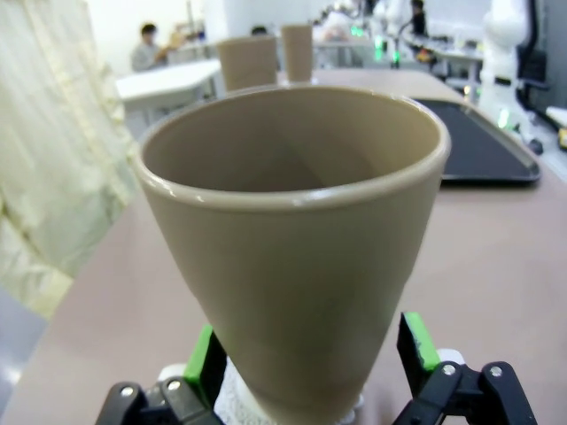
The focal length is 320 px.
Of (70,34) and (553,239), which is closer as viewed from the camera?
(553,239)

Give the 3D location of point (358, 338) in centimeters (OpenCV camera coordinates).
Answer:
(2.2, 3.5, 8.9)

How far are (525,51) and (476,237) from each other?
0.763 m

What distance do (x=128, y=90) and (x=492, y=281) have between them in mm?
1306

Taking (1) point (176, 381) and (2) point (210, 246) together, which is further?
(1) point (176, 381)

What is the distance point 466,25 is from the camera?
1.741 m

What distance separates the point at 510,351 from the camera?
16.8cm

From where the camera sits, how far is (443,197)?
1.064 ft

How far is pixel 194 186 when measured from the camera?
0.102 m

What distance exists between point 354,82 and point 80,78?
0.649 meters

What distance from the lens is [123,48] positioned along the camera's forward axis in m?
4.168

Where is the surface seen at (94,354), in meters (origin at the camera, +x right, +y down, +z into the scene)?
(-0.141, 0.101, 0.196)

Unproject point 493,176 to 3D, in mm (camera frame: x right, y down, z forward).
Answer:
(255, -50, 333)

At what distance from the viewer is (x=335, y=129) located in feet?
0.383

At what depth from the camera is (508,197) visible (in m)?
0.314

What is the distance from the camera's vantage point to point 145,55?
2.970 m

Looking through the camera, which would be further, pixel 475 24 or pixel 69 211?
pixel 475 24

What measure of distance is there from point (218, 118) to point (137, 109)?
3.797ft

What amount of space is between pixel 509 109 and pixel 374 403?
92.8 centimetres

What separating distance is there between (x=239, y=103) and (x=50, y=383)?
236 mm

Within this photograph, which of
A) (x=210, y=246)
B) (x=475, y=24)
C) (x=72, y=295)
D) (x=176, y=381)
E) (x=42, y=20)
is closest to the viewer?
(x=210, y=246)

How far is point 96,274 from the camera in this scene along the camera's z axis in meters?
0.269

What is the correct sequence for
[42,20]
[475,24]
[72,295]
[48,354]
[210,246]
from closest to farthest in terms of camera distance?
[210,246] → [48,354] → [72,295] → [42,20] → [475,24]
